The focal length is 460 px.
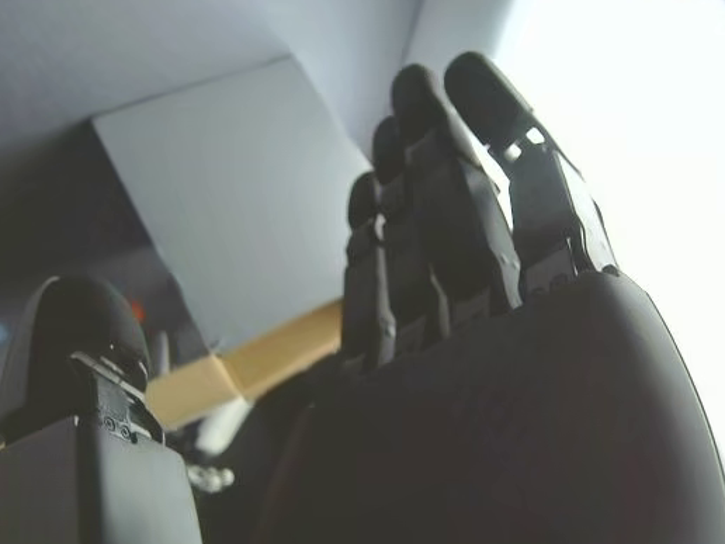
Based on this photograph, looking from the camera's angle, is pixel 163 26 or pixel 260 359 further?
pixel 260 359

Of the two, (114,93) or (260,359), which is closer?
(114,93)

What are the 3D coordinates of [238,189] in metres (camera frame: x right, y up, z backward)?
(-0.077, 0.052, -0.292)

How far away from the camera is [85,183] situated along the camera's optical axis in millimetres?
342

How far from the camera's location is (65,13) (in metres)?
0.234

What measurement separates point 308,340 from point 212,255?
191mm

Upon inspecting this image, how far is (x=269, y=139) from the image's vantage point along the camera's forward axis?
1.018 ft

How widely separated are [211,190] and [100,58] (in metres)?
0.091

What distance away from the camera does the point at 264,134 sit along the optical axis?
1.021 feet

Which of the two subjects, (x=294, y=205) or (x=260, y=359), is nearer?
(x=294, y=205)

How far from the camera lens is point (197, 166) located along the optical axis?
11.55 inches

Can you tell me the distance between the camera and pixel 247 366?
424 mm

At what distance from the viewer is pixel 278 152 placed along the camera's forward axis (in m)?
0.308

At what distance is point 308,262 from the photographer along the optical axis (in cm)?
28.0

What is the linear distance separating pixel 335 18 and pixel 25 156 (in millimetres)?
222

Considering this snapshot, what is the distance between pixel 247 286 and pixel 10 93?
162 millimetres

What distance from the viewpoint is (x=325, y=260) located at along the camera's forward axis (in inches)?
11.11

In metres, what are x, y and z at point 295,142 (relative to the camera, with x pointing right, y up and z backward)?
(-0.045, 0.087, -0.313)

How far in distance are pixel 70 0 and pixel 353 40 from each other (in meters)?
0.195

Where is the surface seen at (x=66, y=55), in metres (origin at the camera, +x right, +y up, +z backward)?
(-0.158, 0.116, -0.253)

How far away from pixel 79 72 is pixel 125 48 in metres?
0.029
